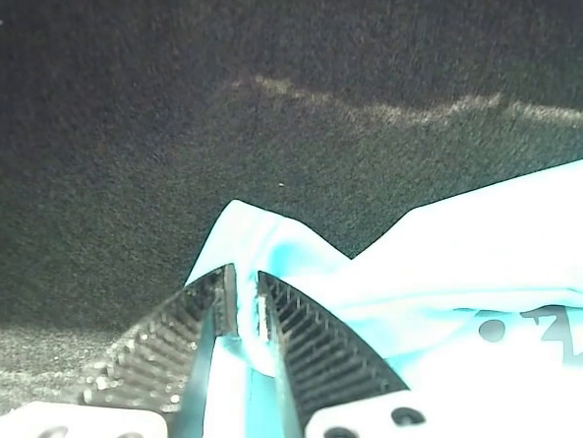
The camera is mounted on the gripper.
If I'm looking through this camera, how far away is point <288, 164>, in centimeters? It's roughly 16 centimeters from the lens.
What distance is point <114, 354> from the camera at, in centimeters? Roughly 9 centimeters from the viewpoint.
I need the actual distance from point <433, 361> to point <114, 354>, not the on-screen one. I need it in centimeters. approx 10 centimeters
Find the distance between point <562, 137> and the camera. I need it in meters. Depth: 0.16 meters.
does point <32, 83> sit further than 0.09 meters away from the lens yep
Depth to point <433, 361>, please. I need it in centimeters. It's roughly 15 centimeters from the lens.
